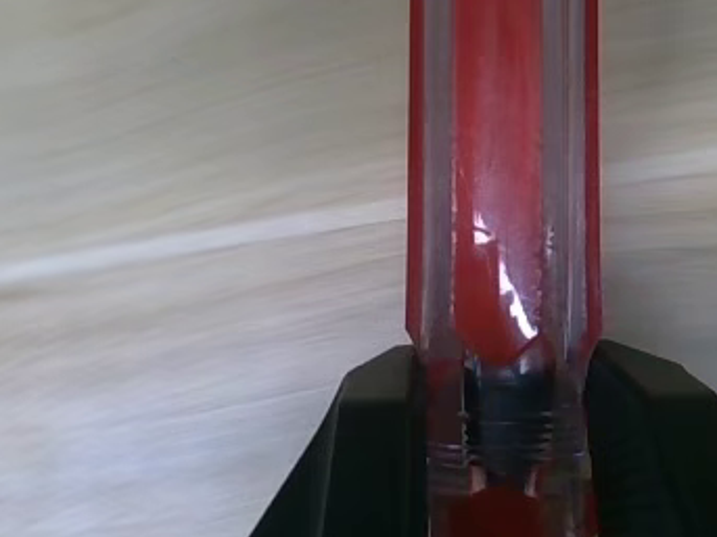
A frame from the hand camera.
[INFO] farther from viewpoint the point at [655, 212] vs the point at [32, 316]: the point at [32, 316]
[INFO] farther from viewpoint the point at [630, 7] vs the handle near [500, 164]: the point at [630, 7]
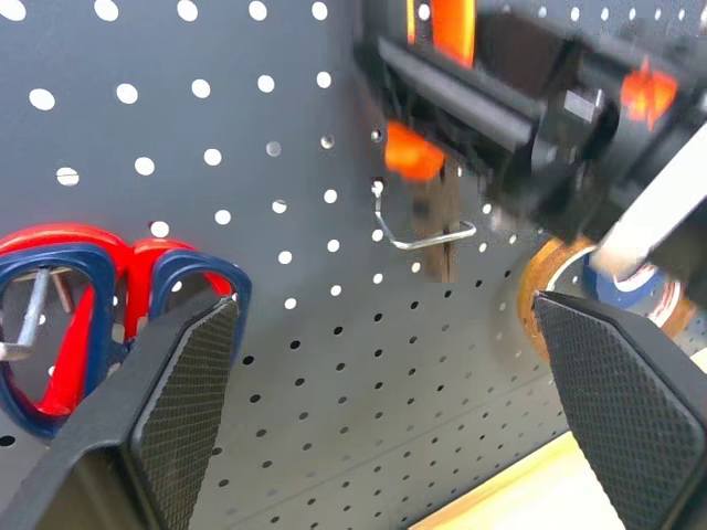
[INFO] farther from viewpoint the point at [549, 38] vs the point at [136, 501]: the point at [549, 38]
[INFO] farther from viewpoint the point at [508, 359] vs the point at [144, 126]: the point at [508, 359]
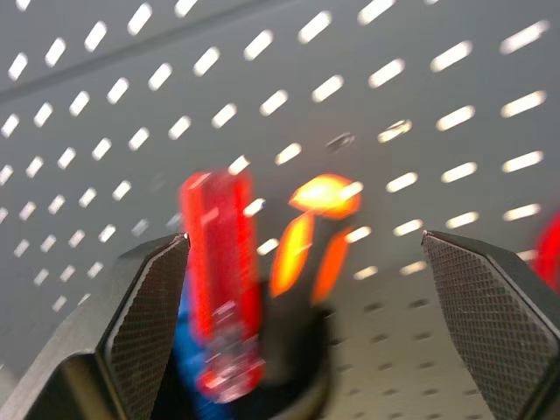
[INFO] farther from viewpoint the point at [371, 343] vs the point at [544, 287]: the point at [371, 343]
[INFO] farther from viewpoint the point at [461, 174] vs the point at [123, 325]: the point at [461, 174]
